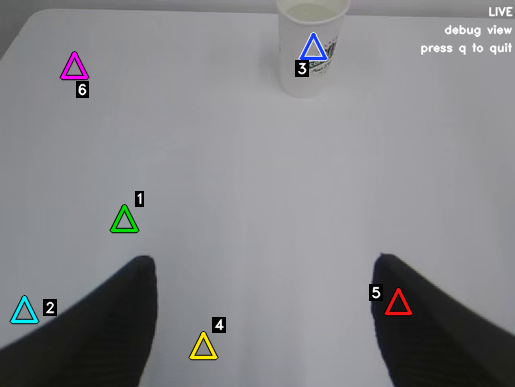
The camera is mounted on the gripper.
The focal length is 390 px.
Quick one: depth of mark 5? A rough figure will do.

10 cm

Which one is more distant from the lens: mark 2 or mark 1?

Mark 1

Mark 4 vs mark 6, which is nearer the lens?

Mark 4

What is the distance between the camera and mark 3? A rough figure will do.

44 cm

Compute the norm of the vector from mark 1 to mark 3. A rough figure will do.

27 cm

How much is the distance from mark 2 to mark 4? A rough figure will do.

16 cm

